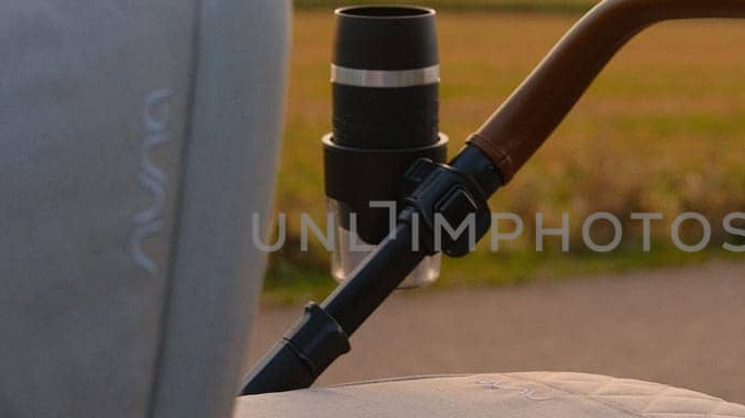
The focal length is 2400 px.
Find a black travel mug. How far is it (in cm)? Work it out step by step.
Position in the image: (378, 126)
Edges: (343, 279), (391, 4)
Span in the image = √((391 - 343)² + (279 - 4)²) = 279 px
Real span ≈ 20.7 cm
Depth = focal length × real span / span in the image = 2400 × 20.7 / 279 = 178.1 cm
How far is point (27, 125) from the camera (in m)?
1.10
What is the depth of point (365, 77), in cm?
177.6
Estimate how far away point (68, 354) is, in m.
1.10
